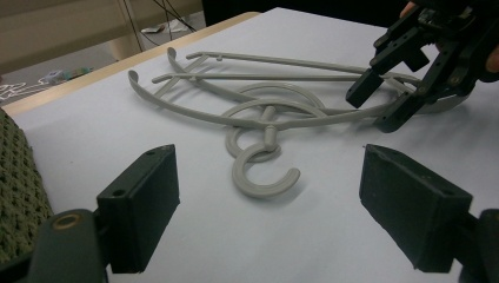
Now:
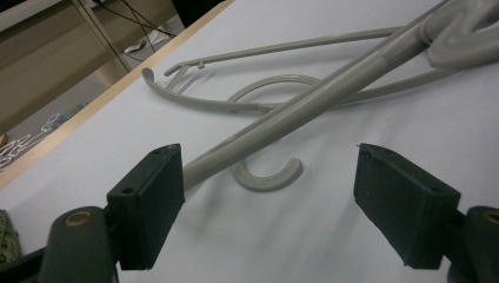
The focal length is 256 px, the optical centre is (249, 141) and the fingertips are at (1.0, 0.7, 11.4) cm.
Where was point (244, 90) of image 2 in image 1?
[251, 86]
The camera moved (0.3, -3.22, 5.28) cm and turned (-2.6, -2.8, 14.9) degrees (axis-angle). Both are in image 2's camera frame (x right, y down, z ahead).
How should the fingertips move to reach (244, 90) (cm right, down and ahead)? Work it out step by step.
In image 1: (251, 86)
Lens distortion: small
Without the rotation = (251, 86) rotated by (2.6, 2.8, -14.9) degrees = (248, 74)
Parallax in y = 74 − 90 = -16 px
Pixels from centre = 74 − 141 = -67 px
Depth = (focal length × move down − pixels from centre × move ahead) ÷ parallax = (256 × (-3.22) − (-67) × 5.28) ÷ (-16) = (-824.32 − (-353.76)) ÷ (-16) = -470.56 ÷ (-16) = 29.4 cm
Right of the camera = (x − centre x) × depth ÷ focal length = (244 − 249) × 29.4 ÷ 256 = -0.6 cm
Down from the camera = (y − centre y) × depth ÷ focal length = (90 − 141) × 29.4 ÷ 256 = -5.9 cm
Offset = (right, down, depth) − fingertips = (-0.6, -5.9, 29.4) − (1.0, 0.7, 11.4) = (-1.6, -6.6, 18.0) cm
Between the fingers? no
